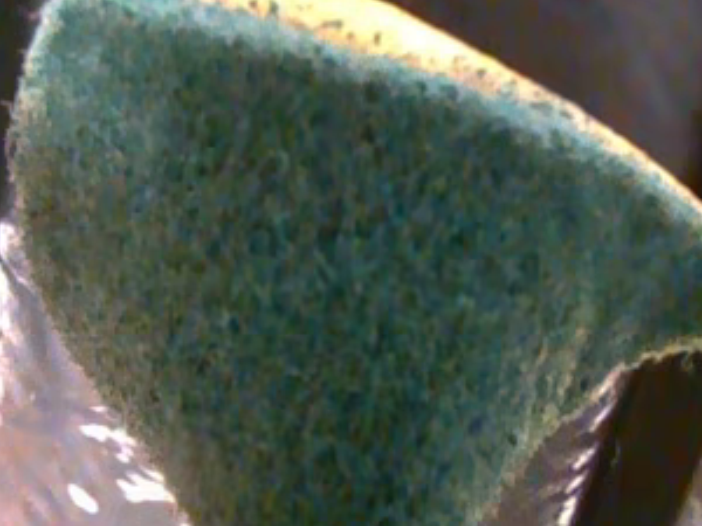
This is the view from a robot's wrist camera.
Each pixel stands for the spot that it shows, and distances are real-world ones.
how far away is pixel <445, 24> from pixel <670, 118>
2.5 in

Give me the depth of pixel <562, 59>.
7.6 in

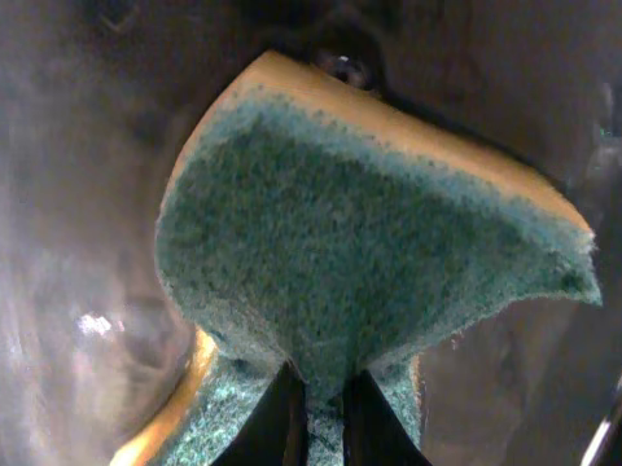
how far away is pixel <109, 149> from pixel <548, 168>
3.8 in

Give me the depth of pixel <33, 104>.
3.4 in

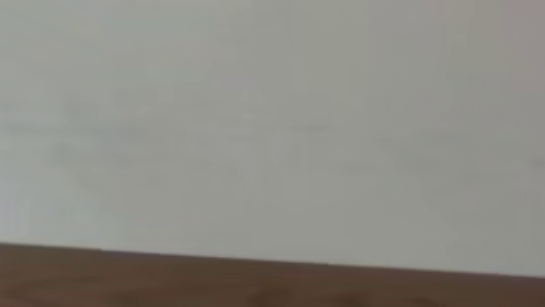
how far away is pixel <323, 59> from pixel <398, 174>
5.8 in

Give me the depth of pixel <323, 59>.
23.5 in

